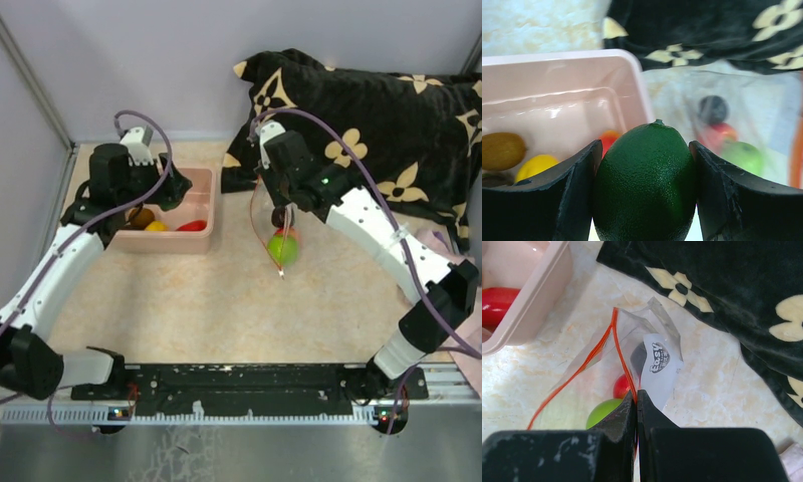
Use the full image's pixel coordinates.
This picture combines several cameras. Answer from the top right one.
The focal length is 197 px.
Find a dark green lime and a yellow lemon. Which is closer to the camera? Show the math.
Dark green lime: at (645, 200), depth ~ 8.9 cm
Yellow lemon: at (535, 169), depth ~ 28.0 cm
Depths: 8.9 < 28.0
Closer: dark green lime
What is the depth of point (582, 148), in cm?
37.0
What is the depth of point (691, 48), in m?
0.49
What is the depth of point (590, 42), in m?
0.42
